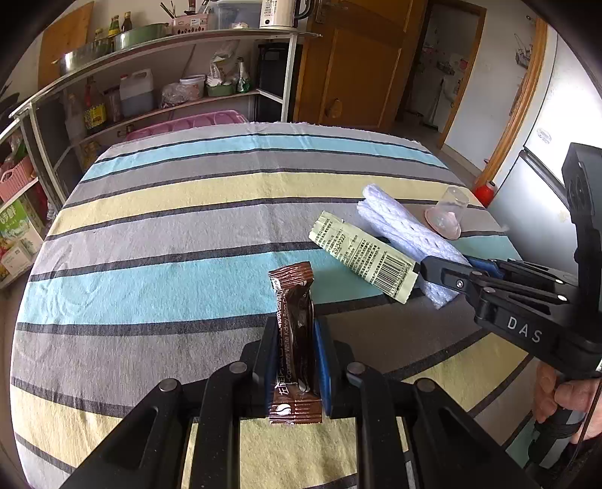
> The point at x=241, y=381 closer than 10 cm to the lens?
yes
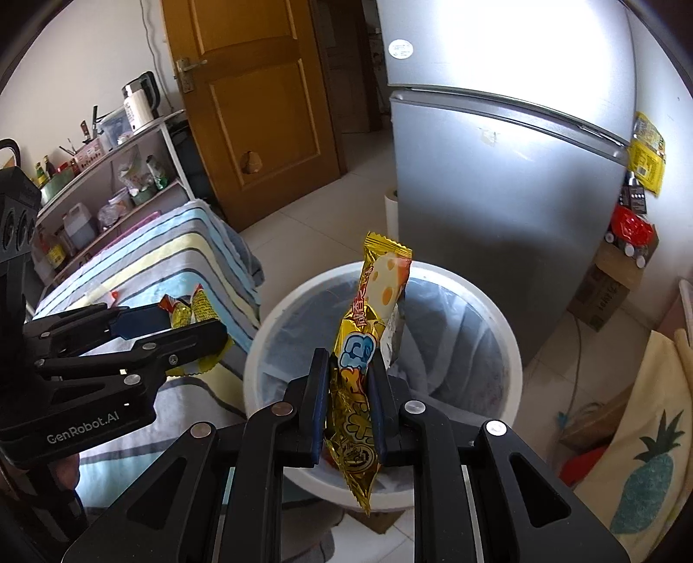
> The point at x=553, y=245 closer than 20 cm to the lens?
no
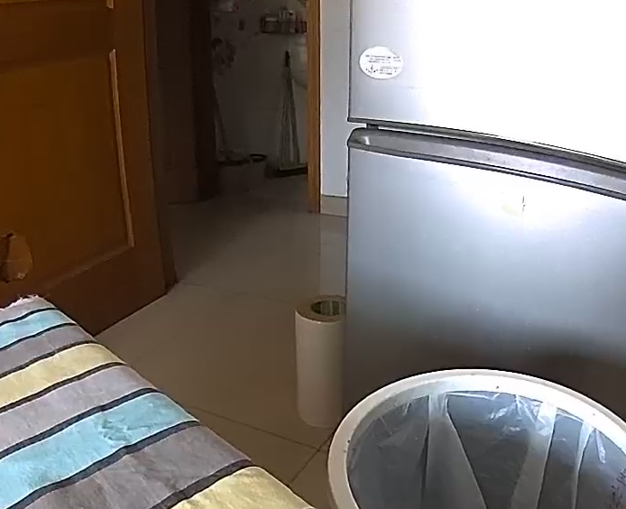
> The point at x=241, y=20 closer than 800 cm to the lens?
yes
